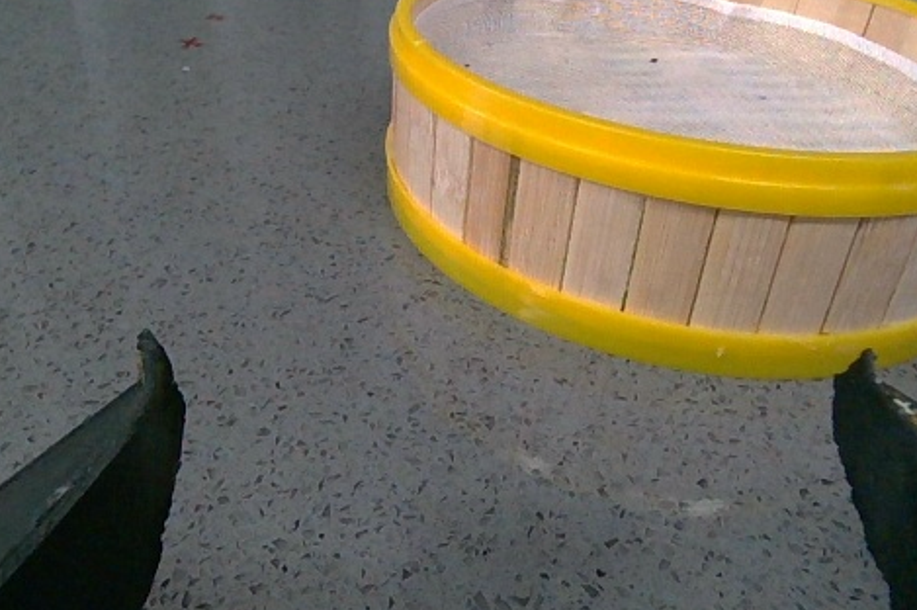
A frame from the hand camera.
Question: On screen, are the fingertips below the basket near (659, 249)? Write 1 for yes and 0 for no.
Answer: 1.

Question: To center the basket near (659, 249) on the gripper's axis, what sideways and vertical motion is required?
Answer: Right: 2.0 inches, then down: 1.4 inches.

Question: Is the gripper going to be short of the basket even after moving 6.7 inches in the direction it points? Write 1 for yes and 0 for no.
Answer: 0

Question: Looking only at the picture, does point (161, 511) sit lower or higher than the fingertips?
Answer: Lower.

